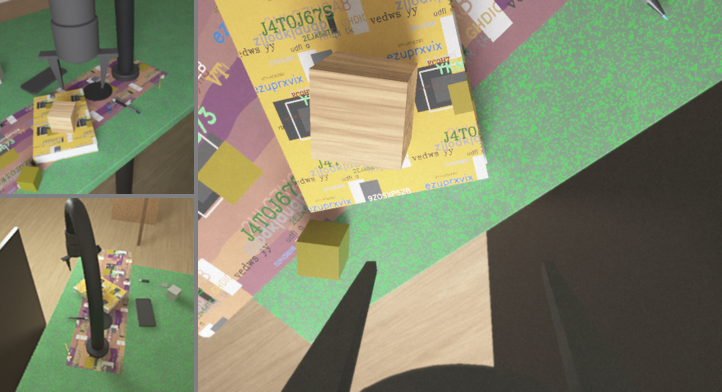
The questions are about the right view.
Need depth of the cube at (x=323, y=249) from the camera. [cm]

33.4 cm

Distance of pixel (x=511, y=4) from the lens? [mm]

279 mm

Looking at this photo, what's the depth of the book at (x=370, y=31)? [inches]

10.4 in

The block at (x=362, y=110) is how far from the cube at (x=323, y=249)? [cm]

14.4 cm

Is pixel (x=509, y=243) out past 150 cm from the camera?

no

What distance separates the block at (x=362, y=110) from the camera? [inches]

9.2 in

